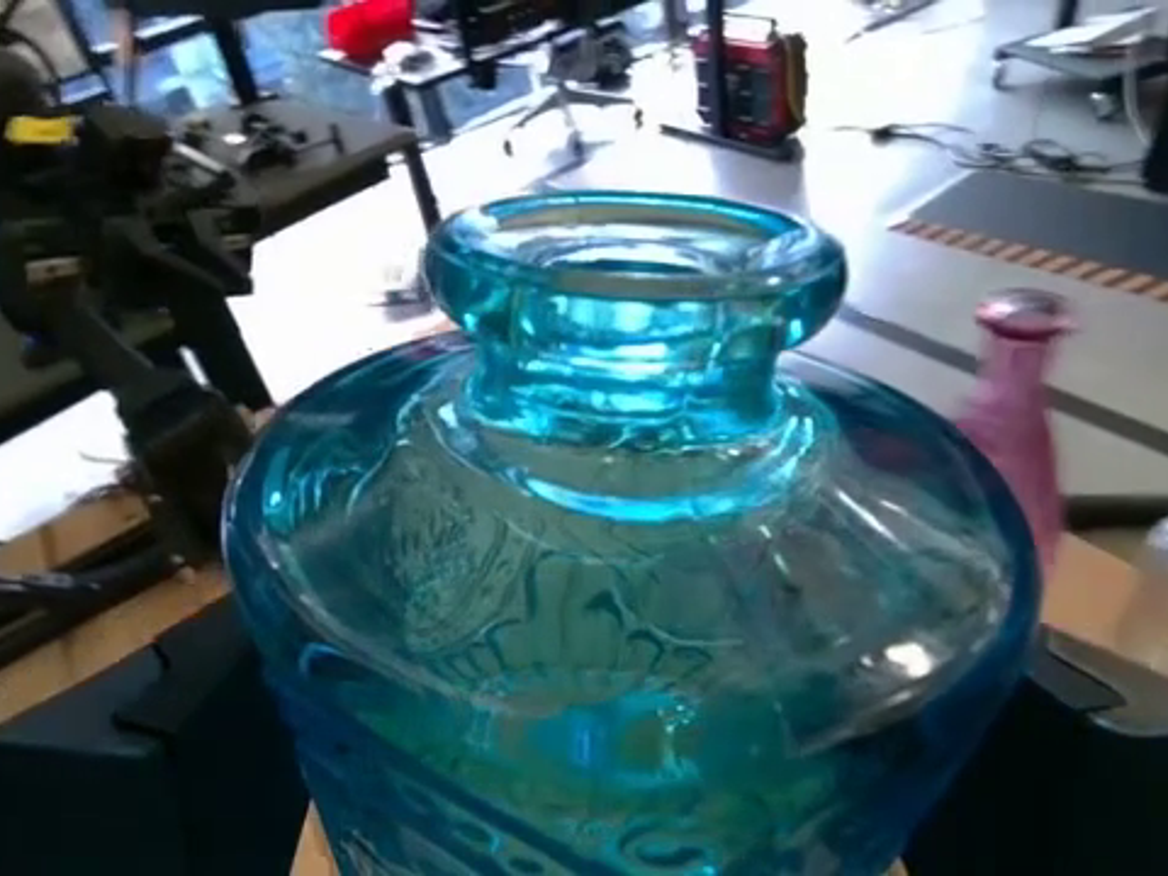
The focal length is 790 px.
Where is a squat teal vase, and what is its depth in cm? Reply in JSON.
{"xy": [638, 570], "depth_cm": 6.4}
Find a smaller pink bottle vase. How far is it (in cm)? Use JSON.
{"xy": [1028, 317], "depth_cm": 30.8}
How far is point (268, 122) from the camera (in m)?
1.248
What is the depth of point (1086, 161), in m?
2.587
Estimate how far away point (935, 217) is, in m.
2.553
